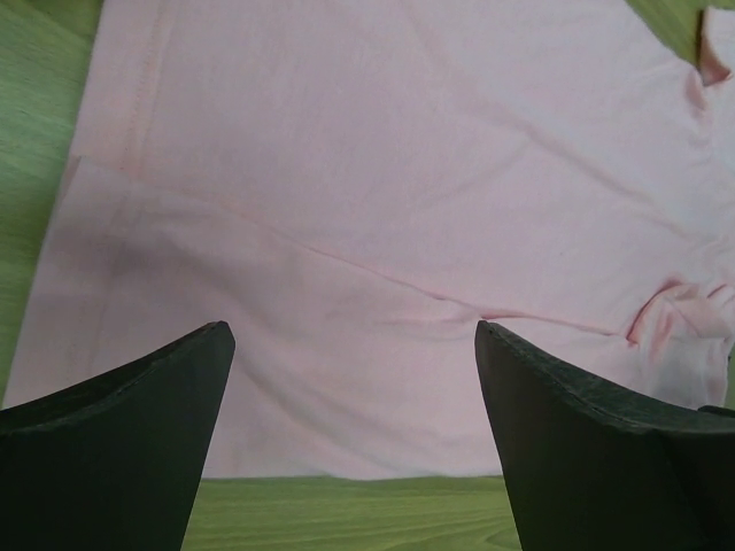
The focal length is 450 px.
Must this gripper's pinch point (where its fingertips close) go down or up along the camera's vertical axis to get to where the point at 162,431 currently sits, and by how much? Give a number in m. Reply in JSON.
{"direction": "down", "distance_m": 0.018}

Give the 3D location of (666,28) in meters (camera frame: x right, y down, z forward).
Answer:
(0.215, -0.184, 0.323)

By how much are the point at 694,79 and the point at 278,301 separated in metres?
0.373

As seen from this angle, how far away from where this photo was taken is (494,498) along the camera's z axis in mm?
310

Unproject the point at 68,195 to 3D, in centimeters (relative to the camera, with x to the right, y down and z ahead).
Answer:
(-10.7, -3.0, 15.7)

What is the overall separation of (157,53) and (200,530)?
0.202m

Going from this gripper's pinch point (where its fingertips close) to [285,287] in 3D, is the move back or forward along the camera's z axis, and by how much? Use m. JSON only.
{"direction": "forward", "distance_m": 0.056}

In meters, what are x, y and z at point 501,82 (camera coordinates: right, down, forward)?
(0.073, -0.113, 0.251)

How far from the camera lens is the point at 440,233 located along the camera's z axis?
24.7 cm

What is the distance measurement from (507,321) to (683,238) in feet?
0.716

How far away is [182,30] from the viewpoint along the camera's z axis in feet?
0.547

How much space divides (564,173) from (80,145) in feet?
0.872

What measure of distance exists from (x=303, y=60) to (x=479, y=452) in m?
0.251

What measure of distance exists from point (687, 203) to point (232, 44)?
383mm

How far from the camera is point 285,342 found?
0.210 metres

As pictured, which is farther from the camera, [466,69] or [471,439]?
[471,439]

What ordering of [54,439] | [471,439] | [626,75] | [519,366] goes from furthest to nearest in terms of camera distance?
[626,75], [471,439], [519,366], [54,439]

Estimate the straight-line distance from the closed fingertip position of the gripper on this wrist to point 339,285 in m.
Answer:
0.072

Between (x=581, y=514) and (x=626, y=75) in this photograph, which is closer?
(x=581, y=514)

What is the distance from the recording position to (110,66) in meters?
0.157

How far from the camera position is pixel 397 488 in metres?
0.262

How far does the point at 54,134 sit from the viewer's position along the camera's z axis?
0.152 m

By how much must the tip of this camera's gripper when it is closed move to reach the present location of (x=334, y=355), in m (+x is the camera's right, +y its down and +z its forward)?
(-0.012, 0.020, 0.075)

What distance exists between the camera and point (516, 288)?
0.934 feet

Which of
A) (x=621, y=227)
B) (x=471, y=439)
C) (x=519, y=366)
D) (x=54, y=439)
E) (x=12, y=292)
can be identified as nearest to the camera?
(x=54, y=439)

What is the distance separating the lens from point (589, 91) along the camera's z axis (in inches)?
11.45

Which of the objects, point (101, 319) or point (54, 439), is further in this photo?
point (101, 319)
